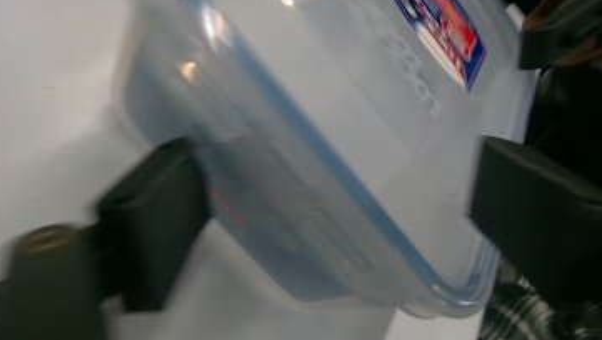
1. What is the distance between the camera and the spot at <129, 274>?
2.7 in
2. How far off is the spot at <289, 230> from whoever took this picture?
4.2 in
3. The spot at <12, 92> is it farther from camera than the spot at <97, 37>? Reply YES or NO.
NO
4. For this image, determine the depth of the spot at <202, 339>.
4.5 in
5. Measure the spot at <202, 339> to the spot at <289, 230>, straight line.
1.8 in
